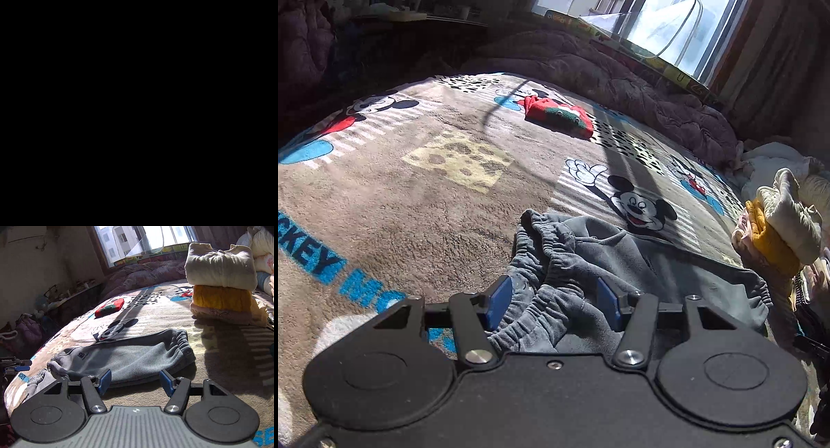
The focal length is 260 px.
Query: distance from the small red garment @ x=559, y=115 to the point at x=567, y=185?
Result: 30.8 centimetres.
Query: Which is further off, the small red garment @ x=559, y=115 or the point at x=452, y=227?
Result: The small red garment @ x=559, y=115.
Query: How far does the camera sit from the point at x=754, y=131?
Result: 140.4 centimetres.
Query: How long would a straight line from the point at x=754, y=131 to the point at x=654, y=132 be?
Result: 103.4 centimetres.
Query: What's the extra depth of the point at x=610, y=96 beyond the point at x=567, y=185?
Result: 79.0 centimetres.
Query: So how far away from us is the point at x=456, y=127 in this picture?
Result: 43.5 centimetres.
